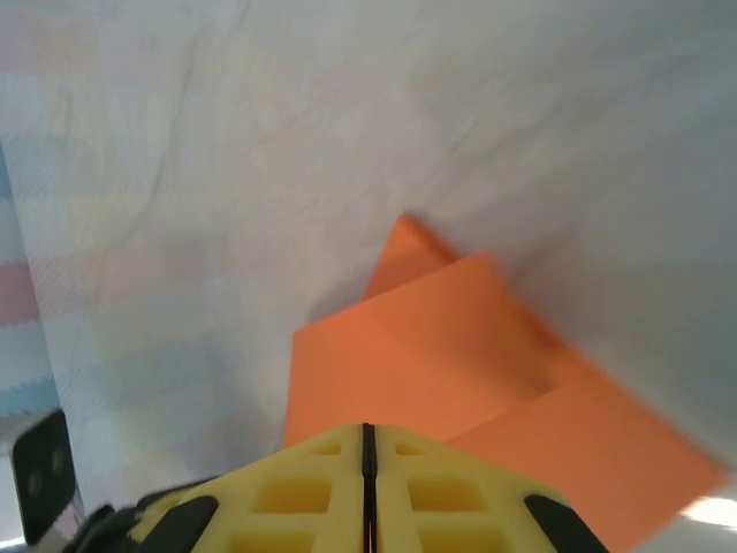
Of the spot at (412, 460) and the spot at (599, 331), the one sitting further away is the spot at (599, 331).
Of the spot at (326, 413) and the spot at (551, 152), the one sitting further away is the spot at (326, 413).
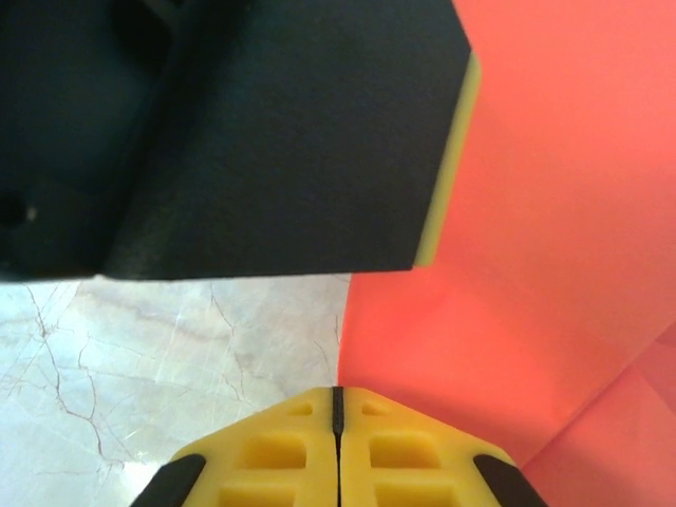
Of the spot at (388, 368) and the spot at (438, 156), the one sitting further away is the spot at (388, 368).
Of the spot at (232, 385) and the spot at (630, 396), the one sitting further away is the spot at (232, 385).
